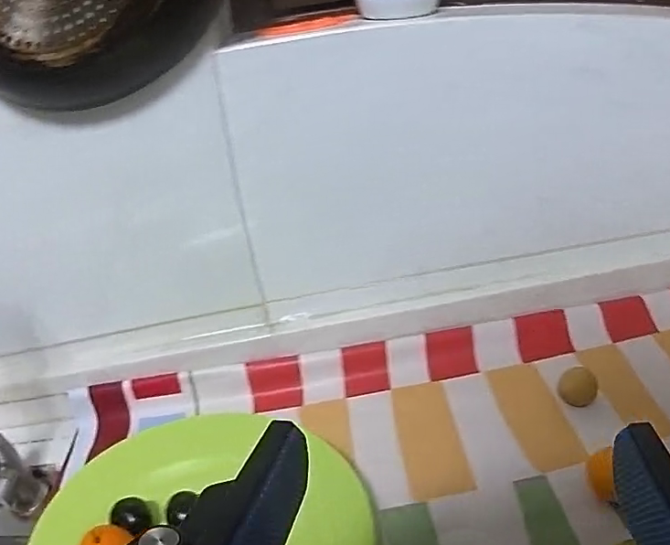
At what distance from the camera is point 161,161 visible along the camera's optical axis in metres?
0.37

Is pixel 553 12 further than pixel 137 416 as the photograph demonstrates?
No

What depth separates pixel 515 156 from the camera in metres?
0.38

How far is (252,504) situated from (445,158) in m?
0.33

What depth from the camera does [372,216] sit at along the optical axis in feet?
1.30

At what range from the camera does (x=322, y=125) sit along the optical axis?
1.200 feet

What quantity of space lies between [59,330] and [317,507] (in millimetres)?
260

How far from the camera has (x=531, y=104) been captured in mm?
365

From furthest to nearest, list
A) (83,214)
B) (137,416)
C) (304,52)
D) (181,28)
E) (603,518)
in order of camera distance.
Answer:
(137,416) > (83,214) > (304,52) > (181,28) > (603,518)

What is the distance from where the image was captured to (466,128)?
37.1 centimetres

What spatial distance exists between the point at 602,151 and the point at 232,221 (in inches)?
10.97

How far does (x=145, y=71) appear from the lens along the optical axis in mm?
326

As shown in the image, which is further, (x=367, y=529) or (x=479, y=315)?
(x=479, y=315)

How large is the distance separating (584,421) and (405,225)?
0.18 m

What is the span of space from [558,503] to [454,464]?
69 millimetres

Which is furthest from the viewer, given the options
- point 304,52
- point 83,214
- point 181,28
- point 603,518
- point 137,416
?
point 137,416

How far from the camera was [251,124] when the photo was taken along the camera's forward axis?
36.2 cm

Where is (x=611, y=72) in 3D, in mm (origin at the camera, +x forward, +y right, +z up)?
(356, 195, 150)

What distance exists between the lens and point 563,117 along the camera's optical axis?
37.0cm

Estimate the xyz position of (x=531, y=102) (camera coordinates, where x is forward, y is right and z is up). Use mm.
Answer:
(365, 134, 121)

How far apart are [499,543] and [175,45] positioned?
343 mm

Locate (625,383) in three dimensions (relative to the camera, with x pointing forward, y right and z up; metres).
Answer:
(0.350, 0.201, -0.079)

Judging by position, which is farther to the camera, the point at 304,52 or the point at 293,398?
the point at 293,398
